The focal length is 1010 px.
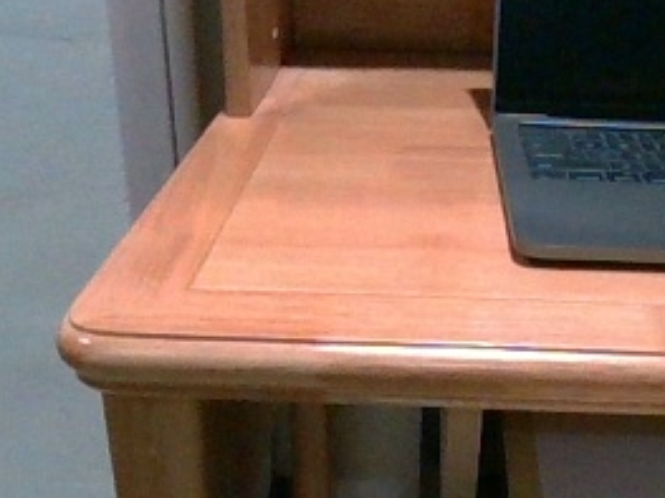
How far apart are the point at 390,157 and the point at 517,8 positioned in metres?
0.127

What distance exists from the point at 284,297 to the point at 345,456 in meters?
0.623

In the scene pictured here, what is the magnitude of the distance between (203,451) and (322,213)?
0.138m

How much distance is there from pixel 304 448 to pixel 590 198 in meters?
0.537

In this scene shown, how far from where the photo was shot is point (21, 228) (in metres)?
0.675

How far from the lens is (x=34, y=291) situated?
0.691 meters

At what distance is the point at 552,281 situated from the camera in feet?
1.350

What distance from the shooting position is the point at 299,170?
55.1 cm

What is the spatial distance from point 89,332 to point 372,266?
0.396ft

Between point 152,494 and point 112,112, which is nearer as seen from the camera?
point 152,494

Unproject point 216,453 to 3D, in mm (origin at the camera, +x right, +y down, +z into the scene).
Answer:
(-47, 83, 409)

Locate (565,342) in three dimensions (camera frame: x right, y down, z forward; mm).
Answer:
(84, 34, 360)

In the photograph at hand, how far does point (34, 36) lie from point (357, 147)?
204mm

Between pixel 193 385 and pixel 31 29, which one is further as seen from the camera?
pixel 31 29

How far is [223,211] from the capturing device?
0.492m

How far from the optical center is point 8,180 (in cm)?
66.3

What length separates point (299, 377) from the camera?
36.2cm

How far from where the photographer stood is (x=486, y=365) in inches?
13.95

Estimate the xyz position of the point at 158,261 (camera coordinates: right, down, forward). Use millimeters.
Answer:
(-73, 6, 435)

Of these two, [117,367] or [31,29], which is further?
[31,29]

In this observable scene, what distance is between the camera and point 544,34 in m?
0.612
